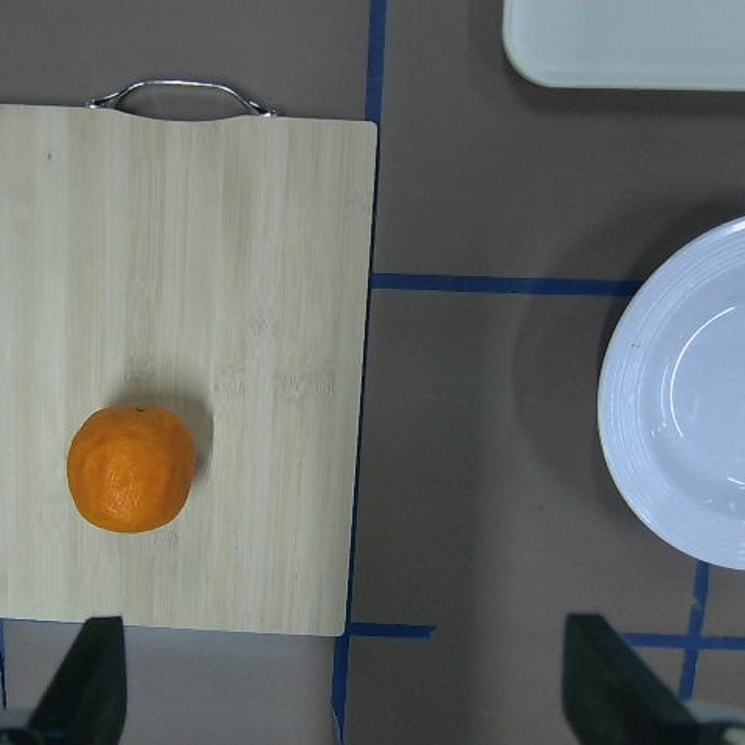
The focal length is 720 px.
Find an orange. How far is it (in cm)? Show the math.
Location: (131, 457)
Endpoints: (67, 468), (194, 468)
Span in pixels = 194 − 67 = 127 px
Actual span ≈ 7.3 cm
Distance from the camera = focal length × actual span ÷ span in pixels = 720 × 7.3 ÷ 127 = 41.4 cm
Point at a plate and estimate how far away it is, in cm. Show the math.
Location: (686, 387)
Endpoints: (686, 247), (686, 551)
Span in pixels = 551 − 247 = 304 px
Actual span ≈ 18.7 cm
Distance from the camera = focal length × actual span ÷ span in pixels = 720 × 18.7 ÷ 304 = 44.3 cm
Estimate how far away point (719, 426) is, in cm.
46.1
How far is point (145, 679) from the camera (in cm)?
50.5
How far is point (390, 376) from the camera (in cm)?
46.8
